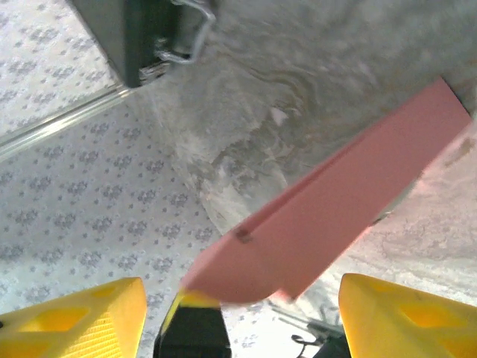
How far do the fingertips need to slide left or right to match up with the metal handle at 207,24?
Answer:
left: 2.9 centimeters
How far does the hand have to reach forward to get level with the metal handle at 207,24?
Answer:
22.9 centimeters
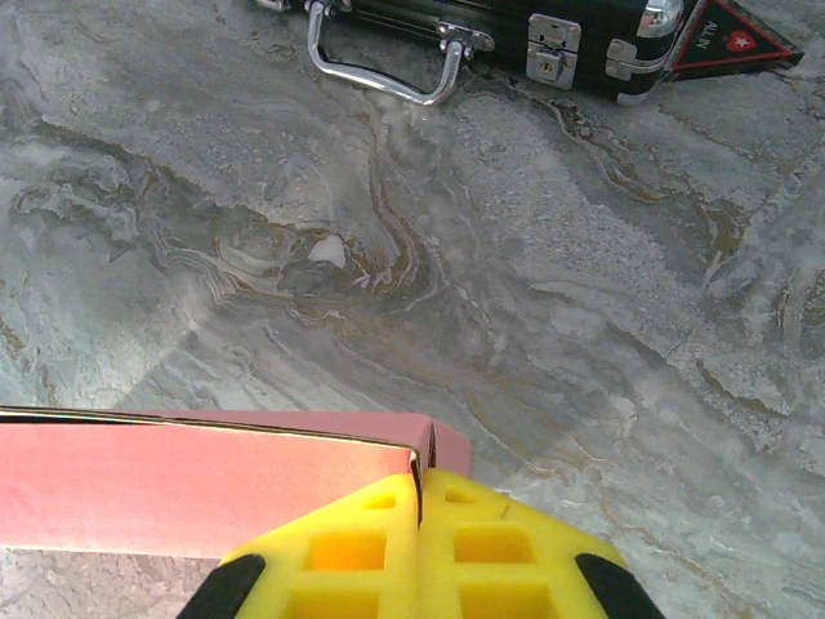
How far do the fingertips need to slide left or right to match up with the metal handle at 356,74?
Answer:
left: 3.5 centimeters
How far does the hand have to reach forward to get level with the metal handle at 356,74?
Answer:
26.7 centimeters
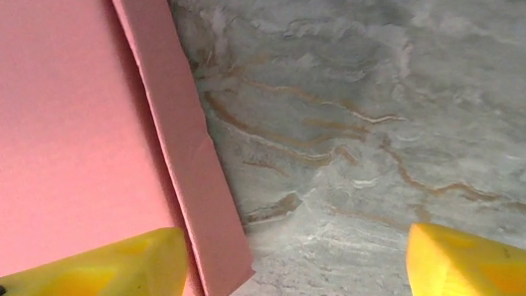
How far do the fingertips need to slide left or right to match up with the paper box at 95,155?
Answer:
left: 6.6 centimeters
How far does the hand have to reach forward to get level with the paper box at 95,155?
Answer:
3.7 centimeters
